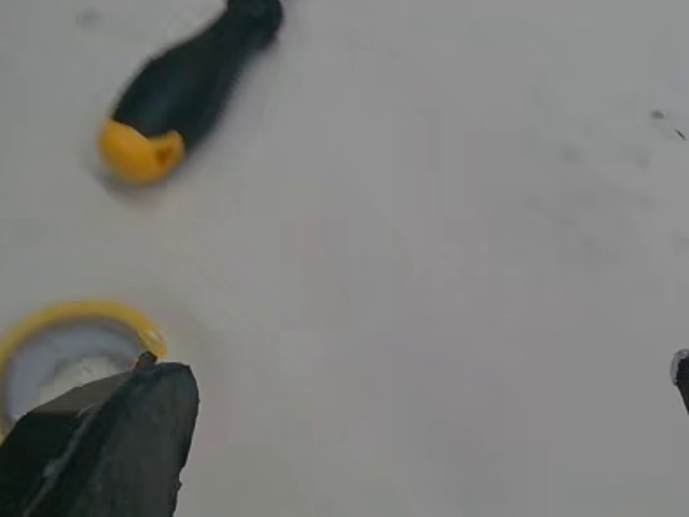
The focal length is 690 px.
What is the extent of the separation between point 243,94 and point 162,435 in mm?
177

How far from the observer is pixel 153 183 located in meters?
0.223

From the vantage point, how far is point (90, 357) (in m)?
0.190

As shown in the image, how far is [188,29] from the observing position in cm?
25.8

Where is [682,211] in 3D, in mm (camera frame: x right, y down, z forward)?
(120, -17, 239)

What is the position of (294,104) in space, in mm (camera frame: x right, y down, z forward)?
(-17, -53, 245)

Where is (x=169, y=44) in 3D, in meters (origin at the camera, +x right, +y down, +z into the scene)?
(-0.061, -0.075, 0.253)

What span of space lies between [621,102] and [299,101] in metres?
0.123

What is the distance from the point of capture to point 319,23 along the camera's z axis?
26.6 cm

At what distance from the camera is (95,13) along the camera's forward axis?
0.843 feet

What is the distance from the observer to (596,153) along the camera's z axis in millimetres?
249

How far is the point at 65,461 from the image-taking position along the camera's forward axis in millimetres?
65

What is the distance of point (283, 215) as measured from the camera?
0.222 m

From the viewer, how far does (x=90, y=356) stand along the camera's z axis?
0.190m
